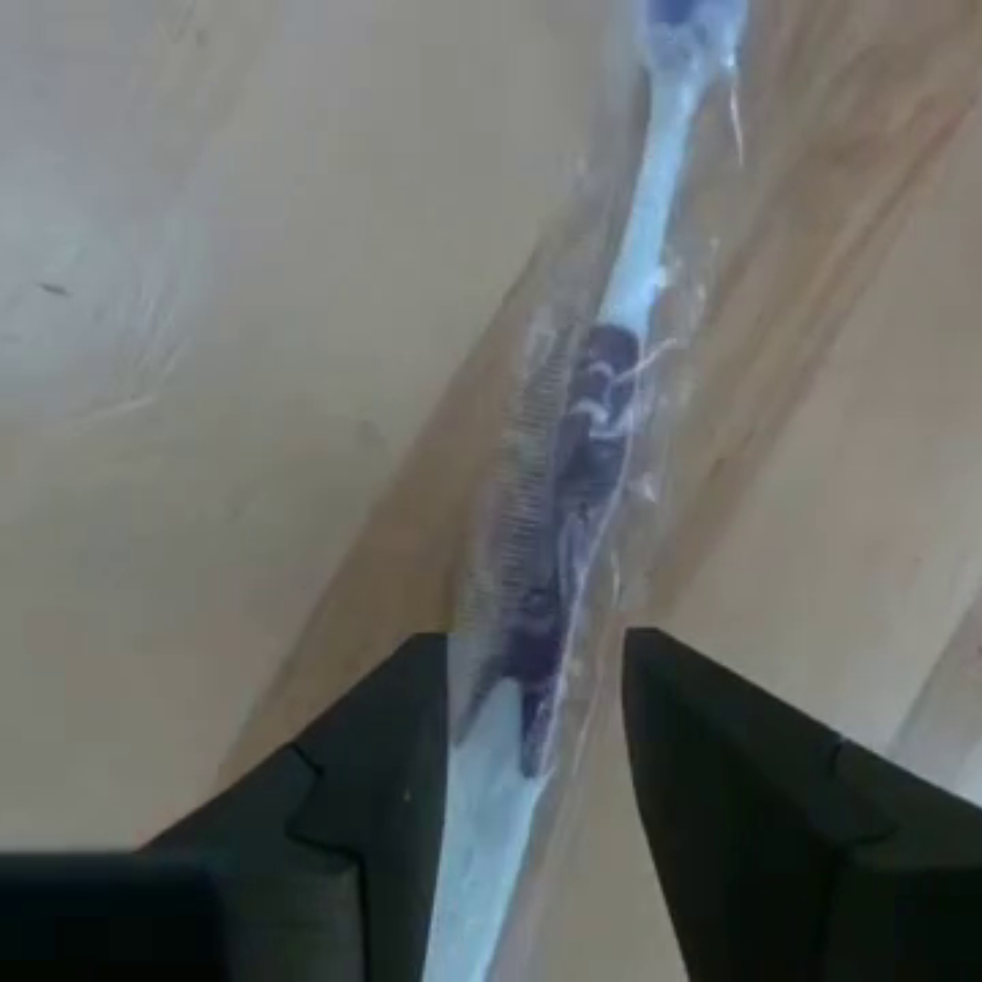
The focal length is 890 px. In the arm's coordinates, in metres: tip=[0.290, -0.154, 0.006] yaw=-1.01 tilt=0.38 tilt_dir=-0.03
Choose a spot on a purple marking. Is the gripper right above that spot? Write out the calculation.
Purple marking: pixel (525, 642)
Spot straight below the gripper: (515, 633)
Offset right in the picture ≈ 0.002 m
Offset up in the picture ≈ -0.001 m
Picture right, in the arm's axes = (cos(yaw), sin(yaw)) = (cos(-1.01), sin(-1.01)) = (0.532, -0.847)
Picture up, in the arm's axes = (-sin(yaw), cos(yaw)) = (0.847, 0.532)
Move = offset right · picture right + offset up · picture up = 0.002 · (0.532, -0.847) + (-0.001) · (0.847, 0.532) = (0.000, -0.002) m
New position = tip + move = (0.290, -0.154) + (0.000, -0.002) = (0.290, -0.156) m
Distance to move = √(0.000² + (-0.002)²) = 0.002 m
Lined up (within 0.02 m)? 0.002 < 0.02, so yes
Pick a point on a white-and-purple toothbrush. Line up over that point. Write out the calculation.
White-and-purple toothbrush: pixel (574, 410)
Spot straight below the gripper: (515, 633)
Offset right in the picture ≈ 0.009 m
Offset up in the picture ≈ 0.031 m
Picture right, in the arm's axes = (cos(yaw), sin(yaw)) = (cos(-1.01), sin(-1.01)) = (0.532, -0.847)
Picture up, in the arm's axes = (-sin(yaw), cos(yaw)) = (0.847, 0.532)
Move = offset right · picture right + offset up · picture up = 0.009 · (0.532, -0.847) + 0.031 · (0.847, 0.532) = (0.031, 0.009) m
New position = tip + move = (0.290, -0.154) + (0.031, 0.009) = (0.321, -0.145) m
Distance to move = √(0.031² + 0.009²) = 0.032 m
Lined up before moving (within 0.02 m)? 0.032 ≥ 0.02, so no
